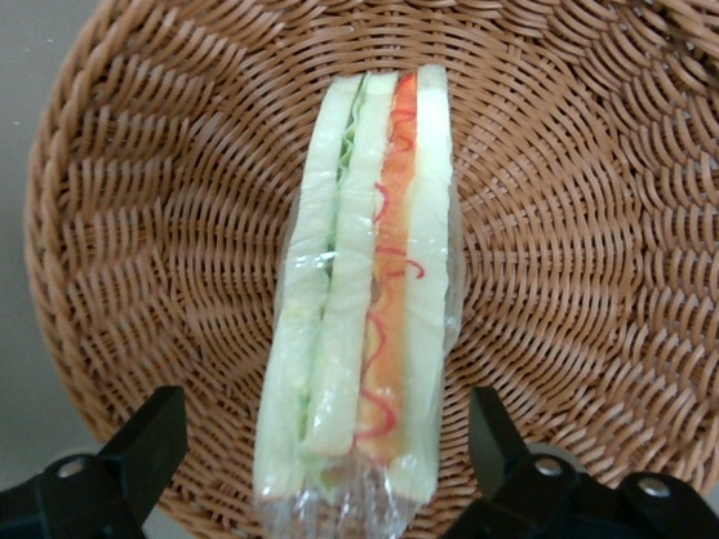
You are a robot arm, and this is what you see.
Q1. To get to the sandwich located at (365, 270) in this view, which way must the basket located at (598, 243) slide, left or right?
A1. Left

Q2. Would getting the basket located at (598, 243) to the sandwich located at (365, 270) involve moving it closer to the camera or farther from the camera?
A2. Closer

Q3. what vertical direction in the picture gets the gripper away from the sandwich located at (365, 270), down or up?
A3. Down

